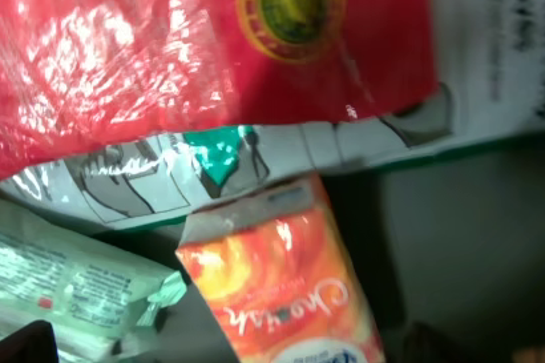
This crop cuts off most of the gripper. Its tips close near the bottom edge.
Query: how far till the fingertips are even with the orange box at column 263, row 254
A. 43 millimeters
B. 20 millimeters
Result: A
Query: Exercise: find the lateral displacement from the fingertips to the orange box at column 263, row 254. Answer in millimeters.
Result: Right by 13 millimeters.
